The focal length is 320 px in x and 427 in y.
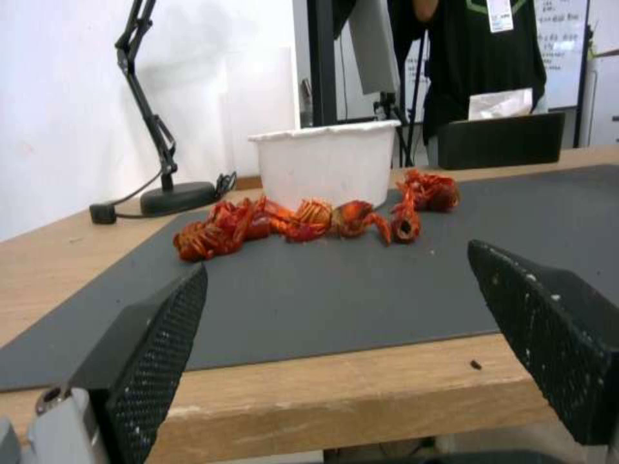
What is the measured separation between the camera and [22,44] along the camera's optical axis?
0.73 m

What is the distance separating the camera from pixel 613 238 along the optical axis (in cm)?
27.7

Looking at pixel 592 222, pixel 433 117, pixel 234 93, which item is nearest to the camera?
pixel 592 222

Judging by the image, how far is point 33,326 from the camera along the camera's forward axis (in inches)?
9.73

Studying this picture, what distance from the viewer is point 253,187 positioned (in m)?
0.75

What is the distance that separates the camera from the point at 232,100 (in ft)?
2.42

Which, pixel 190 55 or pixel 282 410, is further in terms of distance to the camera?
pixel 190 55

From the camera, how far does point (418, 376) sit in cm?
15.9

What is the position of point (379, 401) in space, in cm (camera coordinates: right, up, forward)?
(3.5, -6.1, 15.1)

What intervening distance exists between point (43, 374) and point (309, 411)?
0.17 m

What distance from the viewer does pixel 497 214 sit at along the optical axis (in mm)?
369

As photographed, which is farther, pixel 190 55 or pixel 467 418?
pixel 190 55

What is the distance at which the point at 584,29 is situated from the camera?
2527 millimetres

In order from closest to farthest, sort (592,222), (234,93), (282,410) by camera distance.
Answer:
(282,410)
(592,222)
(234,93)

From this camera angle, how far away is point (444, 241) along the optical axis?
31.3cm

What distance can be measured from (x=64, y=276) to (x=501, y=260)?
1.359ft

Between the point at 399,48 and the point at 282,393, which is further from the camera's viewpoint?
the point at 399,48

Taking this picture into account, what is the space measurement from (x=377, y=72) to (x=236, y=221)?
1210 millimetres

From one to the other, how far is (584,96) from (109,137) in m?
3.45

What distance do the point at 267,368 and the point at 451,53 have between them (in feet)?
3.94

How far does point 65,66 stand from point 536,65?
4.636ft

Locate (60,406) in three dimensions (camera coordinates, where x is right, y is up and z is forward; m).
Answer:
(-0.046, -0.024, 0.058)

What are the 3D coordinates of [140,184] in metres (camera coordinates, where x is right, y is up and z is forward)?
(-0.429, 0.095, 0.803)
